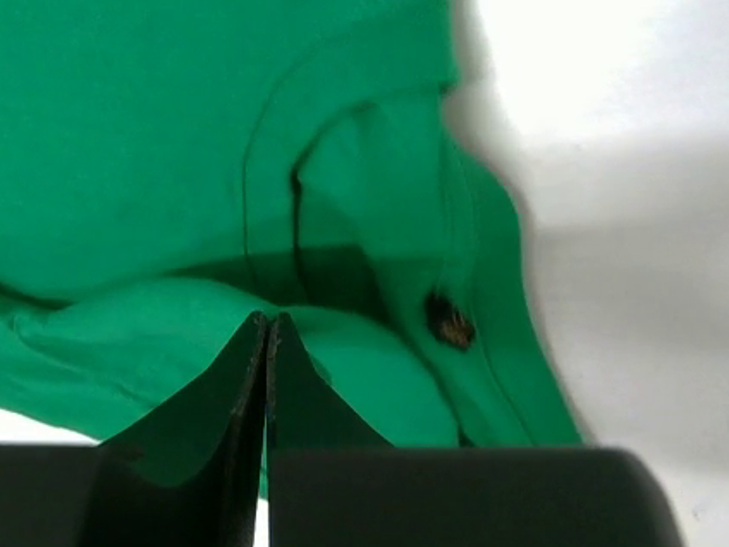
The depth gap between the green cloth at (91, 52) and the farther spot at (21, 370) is 11.6 cm.
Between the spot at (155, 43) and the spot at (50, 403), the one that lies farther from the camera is the spot at (50, 403).
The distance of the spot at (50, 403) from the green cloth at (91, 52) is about 19.6 cm.
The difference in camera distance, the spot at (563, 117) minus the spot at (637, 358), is -2.9 cm.
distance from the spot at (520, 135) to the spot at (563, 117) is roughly 1.1 cm
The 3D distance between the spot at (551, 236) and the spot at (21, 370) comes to 27.2 cm.
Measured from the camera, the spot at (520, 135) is 17.3 cm away.
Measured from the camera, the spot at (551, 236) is 18.5 cm away.
